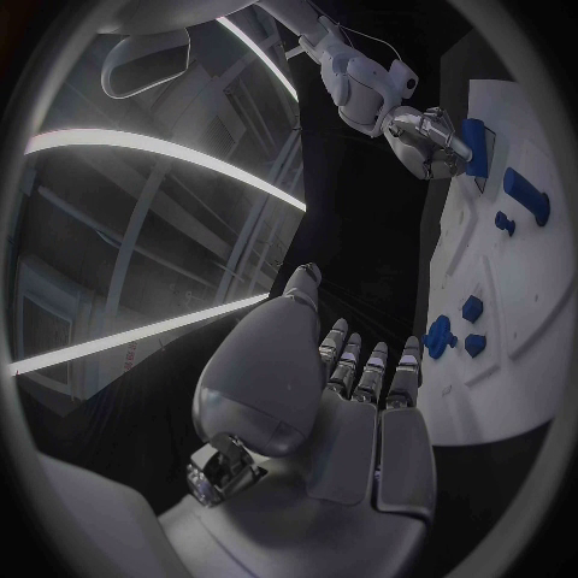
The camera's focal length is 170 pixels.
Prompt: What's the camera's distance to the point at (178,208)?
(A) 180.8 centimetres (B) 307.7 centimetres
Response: A

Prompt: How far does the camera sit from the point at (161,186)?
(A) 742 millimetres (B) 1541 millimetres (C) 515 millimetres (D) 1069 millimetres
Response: B

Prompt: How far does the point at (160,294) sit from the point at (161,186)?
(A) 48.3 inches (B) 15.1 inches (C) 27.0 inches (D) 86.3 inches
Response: A

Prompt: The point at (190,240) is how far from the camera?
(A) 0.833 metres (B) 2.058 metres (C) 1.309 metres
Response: B

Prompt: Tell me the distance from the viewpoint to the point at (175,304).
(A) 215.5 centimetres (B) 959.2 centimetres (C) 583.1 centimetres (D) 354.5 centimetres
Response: A

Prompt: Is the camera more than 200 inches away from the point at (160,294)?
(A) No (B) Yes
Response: A

